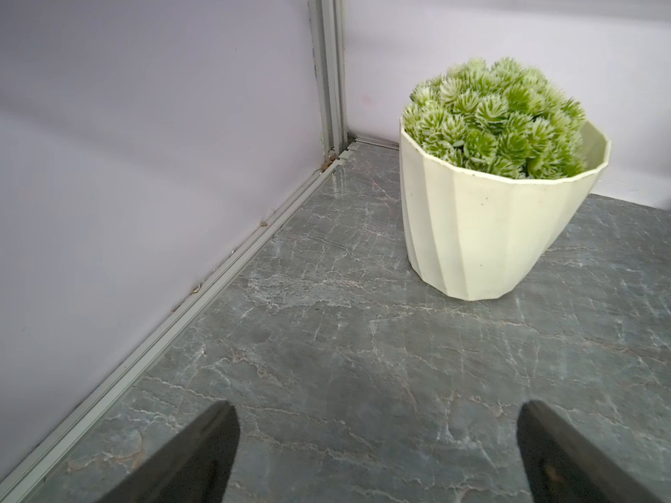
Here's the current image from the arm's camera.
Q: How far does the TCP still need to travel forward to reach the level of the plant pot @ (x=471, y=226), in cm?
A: 10.7 cm
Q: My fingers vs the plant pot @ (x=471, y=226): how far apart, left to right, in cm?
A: 6.1 cm right
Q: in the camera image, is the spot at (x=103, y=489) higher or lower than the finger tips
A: lower
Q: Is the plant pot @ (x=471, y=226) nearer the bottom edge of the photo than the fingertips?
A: no
